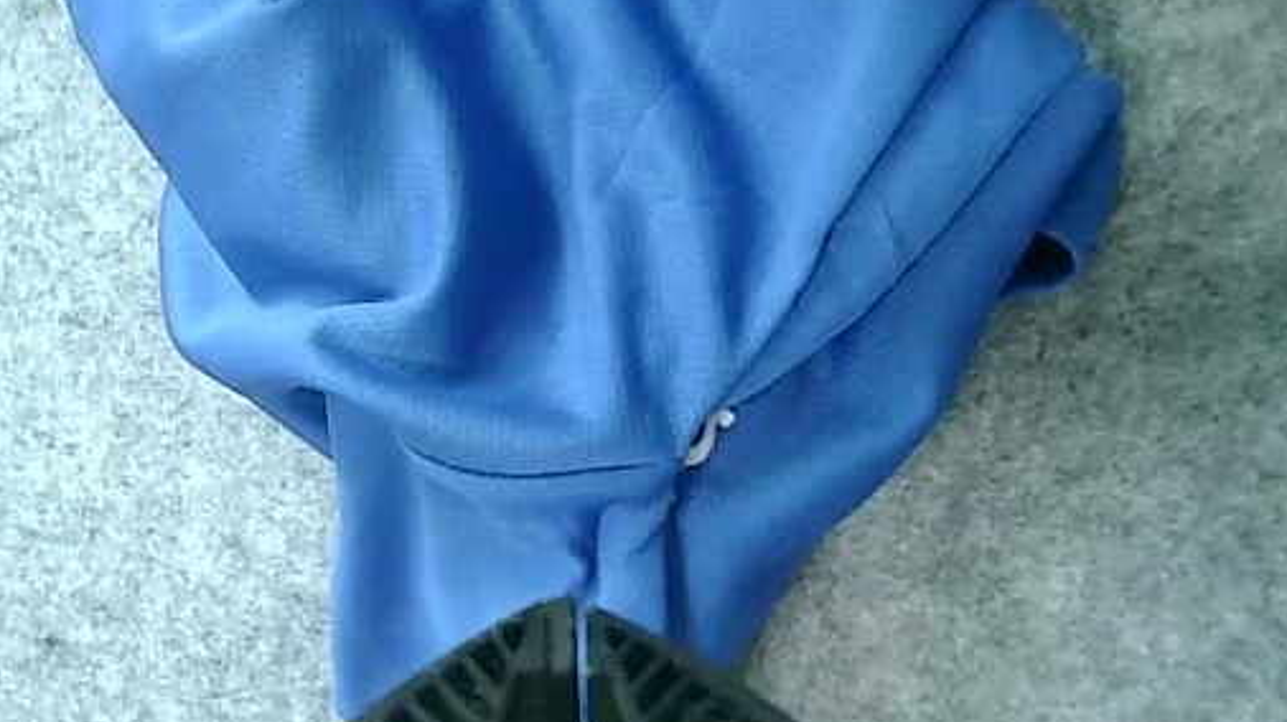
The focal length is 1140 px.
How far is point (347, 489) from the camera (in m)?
0.225
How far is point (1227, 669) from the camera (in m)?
0.193
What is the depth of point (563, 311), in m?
0.183
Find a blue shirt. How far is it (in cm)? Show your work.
Position in the image: (601, 156)
Opposite edges: (161, 270), (1079, 270)
Size in pixels = 1079 − 161 = 918 px
Physical size ≈ 16.3 cm
Depth = focal length × physical size / size in pixels = 1140 × 16.3 / 918 = 20.2 cm
